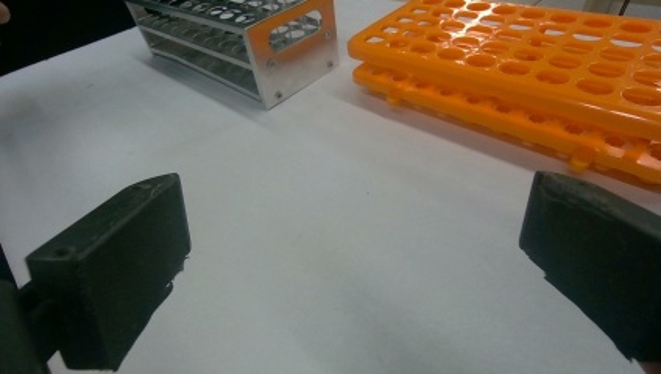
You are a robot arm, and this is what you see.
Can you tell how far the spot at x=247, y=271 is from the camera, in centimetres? 19.4
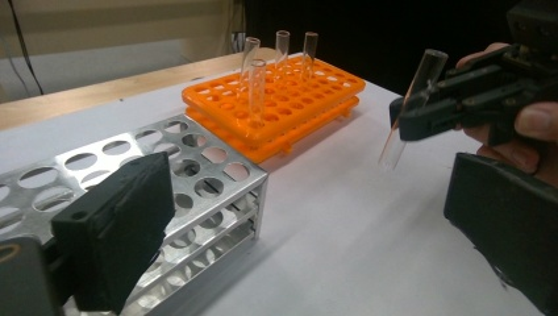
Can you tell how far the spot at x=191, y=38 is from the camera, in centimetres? 166.3
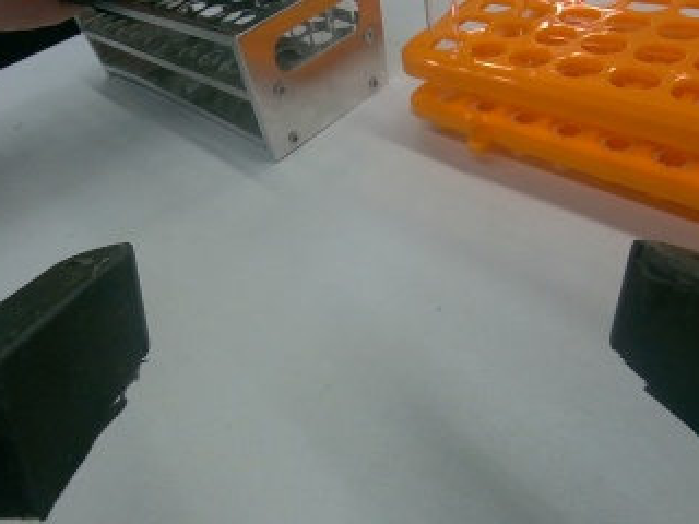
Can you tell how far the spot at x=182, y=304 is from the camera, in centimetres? 21.7
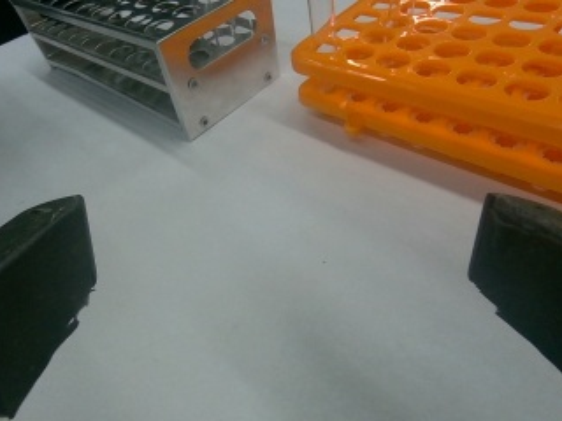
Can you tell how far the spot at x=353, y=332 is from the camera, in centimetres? 16.7
